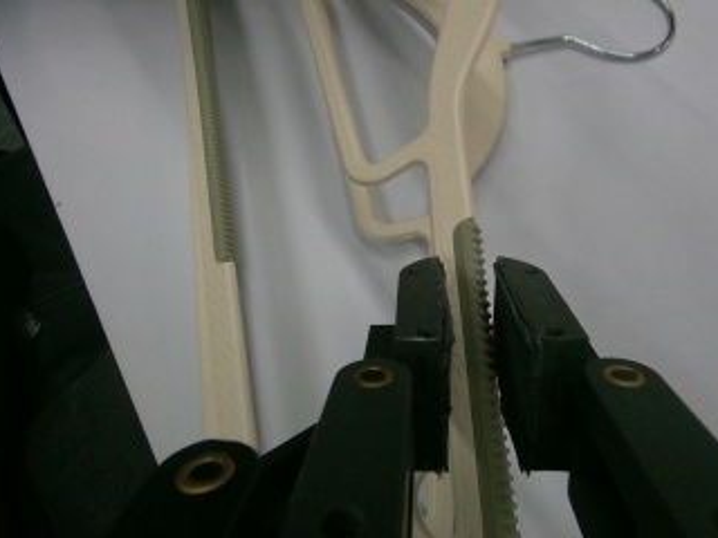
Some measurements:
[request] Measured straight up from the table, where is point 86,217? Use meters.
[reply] Relative to the table, the height of point 86,217 is 0.000 m.
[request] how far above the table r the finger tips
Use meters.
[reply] The tool tip's height over the table is 0.048 m.
